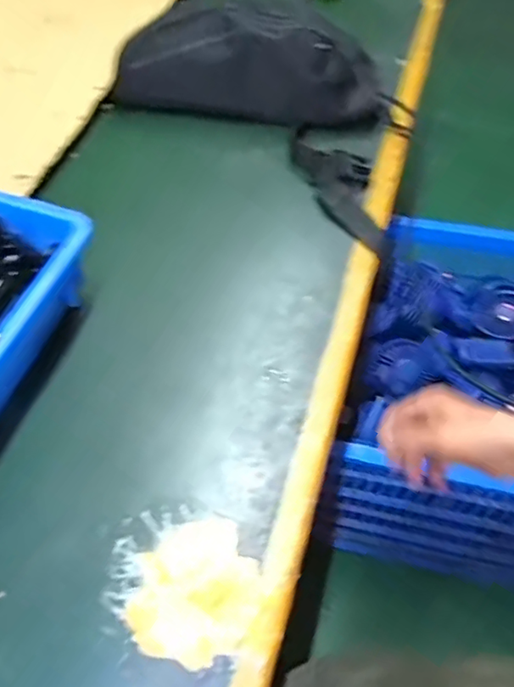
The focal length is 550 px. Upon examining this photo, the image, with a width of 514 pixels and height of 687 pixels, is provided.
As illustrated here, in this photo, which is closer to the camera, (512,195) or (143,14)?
(143,14)

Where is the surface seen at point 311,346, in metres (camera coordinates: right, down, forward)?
(0.042, 0.004, 0.454)

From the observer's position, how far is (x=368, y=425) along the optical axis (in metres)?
0.86

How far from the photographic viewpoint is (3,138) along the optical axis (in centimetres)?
56.0

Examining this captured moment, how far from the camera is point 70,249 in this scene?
1.354 ft

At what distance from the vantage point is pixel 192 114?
0.60 meters

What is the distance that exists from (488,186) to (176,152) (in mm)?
1567

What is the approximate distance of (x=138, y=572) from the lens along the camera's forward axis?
1.109 ft

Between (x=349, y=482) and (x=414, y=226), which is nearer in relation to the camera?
(x=349, y=482)

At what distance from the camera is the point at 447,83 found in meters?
1.92

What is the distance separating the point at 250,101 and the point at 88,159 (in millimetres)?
178

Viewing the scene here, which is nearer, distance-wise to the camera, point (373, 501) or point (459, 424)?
point (459, 424)

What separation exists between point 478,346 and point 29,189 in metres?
0.66

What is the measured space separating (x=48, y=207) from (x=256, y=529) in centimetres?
28.1

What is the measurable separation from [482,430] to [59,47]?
0.59 meters

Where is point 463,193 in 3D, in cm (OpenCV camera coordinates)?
(65.7, -47.8, 193.3)

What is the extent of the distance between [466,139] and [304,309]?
1693mm

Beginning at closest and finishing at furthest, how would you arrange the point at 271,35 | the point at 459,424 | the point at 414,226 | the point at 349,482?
the point at 459,424
the point at 271,35
the point at 349,482
the point at 414,226

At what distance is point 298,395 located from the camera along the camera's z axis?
0.42m

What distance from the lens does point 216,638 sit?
12.54 inches

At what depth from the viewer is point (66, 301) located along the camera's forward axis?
41.3 centimetres

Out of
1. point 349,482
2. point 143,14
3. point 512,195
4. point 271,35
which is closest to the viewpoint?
point 271,35

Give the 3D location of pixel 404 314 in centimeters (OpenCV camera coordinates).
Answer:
(22.5, -4.1, 90.7)
